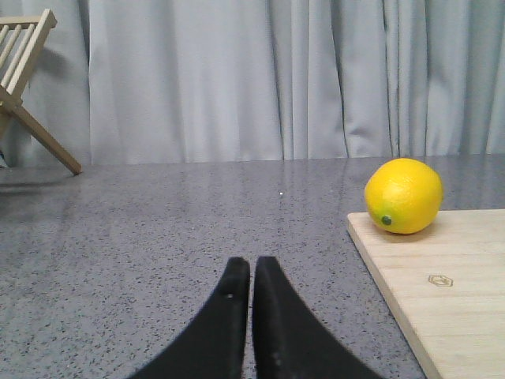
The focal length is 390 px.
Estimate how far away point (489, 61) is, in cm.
70.6
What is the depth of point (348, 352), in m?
0.070
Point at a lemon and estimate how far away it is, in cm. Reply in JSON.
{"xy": [402, 195], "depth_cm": 34.6}
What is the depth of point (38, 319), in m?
0.300
